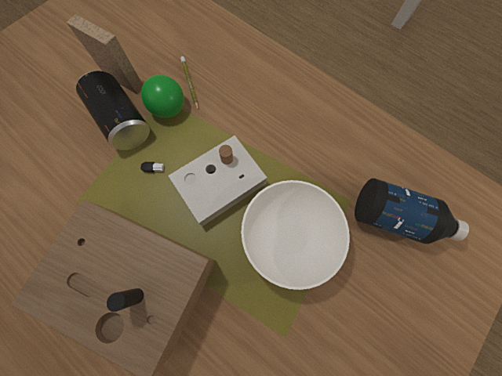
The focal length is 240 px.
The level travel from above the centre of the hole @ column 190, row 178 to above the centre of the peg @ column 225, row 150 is 0.064 m.
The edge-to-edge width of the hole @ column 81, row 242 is 0.009 m.
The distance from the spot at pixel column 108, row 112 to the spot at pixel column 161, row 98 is 0.080 m.
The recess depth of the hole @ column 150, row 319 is 0.004 m.
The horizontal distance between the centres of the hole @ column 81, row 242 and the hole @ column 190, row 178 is 0.151 m.
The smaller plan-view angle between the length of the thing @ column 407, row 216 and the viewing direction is 74°.
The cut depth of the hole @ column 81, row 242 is 0.008 m.
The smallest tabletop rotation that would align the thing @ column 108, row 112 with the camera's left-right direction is 54°.
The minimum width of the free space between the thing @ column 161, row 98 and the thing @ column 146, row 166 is 0.078 m.
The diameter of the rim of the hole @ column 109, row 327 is 0.031 m.
